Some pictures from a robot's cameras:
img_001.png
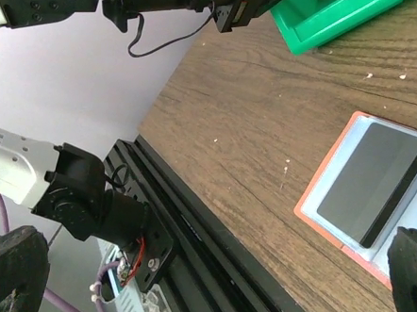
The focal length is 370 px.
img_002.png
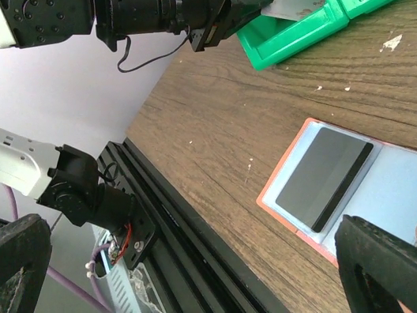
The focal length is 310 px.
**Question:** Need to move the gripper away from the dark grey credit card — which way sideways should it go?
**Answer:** Left

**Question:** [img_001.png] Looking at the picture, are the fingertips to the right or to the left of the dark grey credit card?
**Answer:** Left

